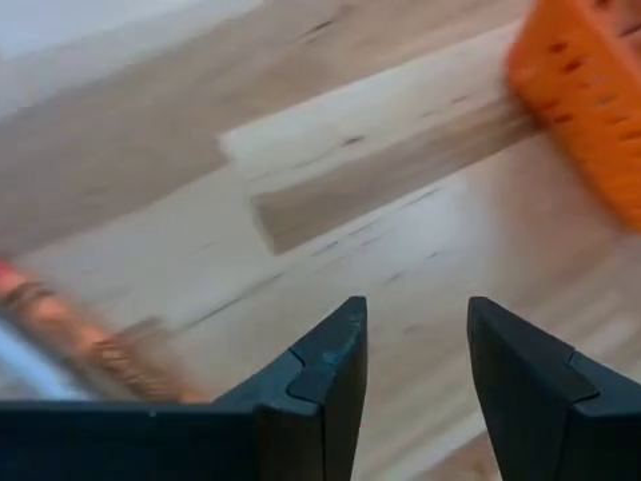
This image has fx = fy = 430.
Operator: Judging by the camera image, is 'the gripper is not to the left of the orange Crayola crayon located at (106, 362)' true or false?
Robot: True.
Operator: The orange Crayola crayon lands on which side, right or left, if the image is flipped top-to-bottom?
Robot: Left.
